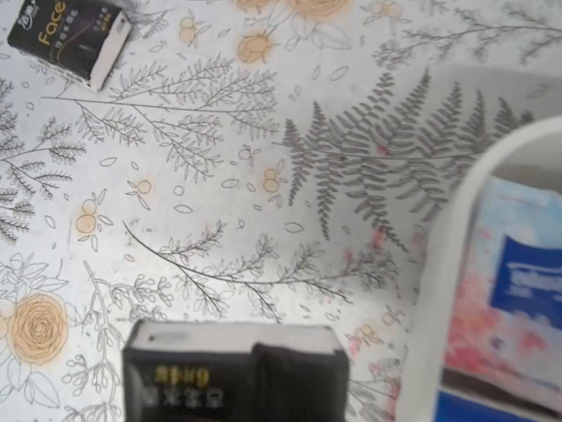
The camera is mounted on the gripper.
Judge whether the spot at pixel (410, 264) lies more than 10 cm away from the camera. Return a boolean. true
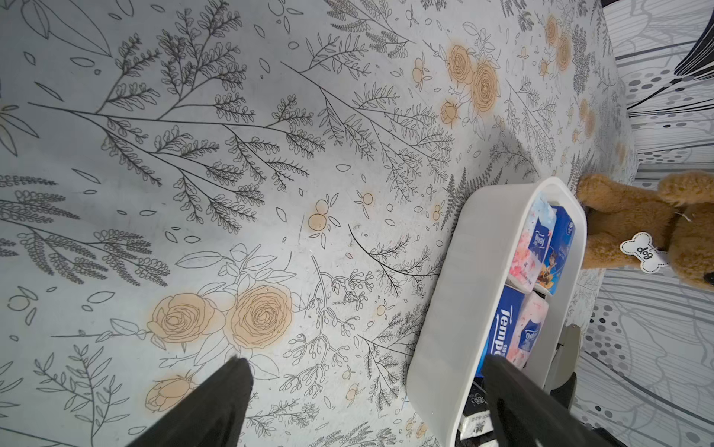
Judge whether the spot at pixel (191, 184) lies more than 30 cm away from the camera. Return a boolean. false
